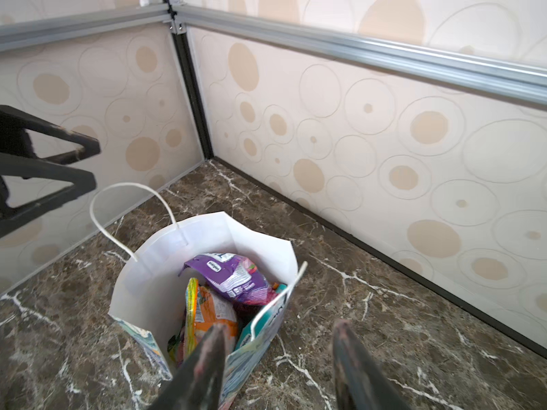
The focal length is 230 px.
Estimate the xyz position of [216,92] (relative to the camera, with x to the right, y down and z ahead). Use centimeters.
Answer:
(-17.6, -32.3, 70.8)

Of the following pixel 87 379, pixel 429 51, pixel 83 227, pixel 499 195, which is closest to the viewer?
pixel 429 51

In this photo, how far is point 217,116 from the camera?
0.772 metres

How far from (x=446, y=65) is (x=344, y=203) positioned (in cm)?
36.4

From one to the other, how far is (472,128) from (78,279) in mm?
867

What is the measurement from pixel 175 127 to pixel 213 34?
0.999 ft

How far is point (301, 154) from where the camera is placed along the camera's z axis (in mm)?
633

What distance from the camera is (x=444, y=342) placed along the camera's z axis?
471 millimetres

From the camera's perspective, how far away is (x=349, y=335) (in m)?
0.084

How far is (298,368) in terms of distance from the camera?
0.445 meters

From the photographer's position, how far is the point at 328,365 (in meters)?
0.447

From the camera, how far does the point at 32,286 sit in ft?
1.815

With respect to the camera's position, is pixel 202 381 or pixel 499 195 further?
pixel 499 195

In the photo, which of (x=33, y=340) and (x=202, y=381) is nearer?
(x=202, y=381)

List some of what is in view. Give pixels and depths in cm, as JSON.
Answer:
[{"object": "purple pouch", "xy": [230, 273], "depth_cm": 32.0}, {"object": "orange pouch", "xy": [213, 313], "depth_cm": 33.5}]

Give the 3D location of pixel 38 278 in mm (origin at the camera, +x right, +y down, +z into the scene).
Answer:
(-572, 166, 567)

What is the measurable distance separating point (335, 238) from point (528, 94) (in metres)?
0.441

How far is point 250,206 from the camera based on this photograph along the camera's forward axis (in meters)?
0.716
